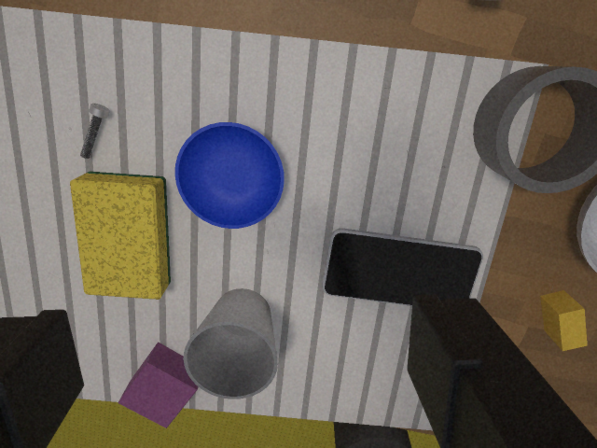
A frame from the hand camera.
Input: For point (275, 397) and point (534, 133), whose distance to the camera is larger?
A) point (275, 397)
B) point (534, 133)
Output: A)
Input: I need to know if the bowl seen at (229, 175) is closer than 700 mm to the camera.
A) No
B) Yes
Output: B)
Input: What's the camera depth reading for the cup seen at (233, 348)?
A) 624 mm
B) 290 mm
C) 425 mm
Output: C)
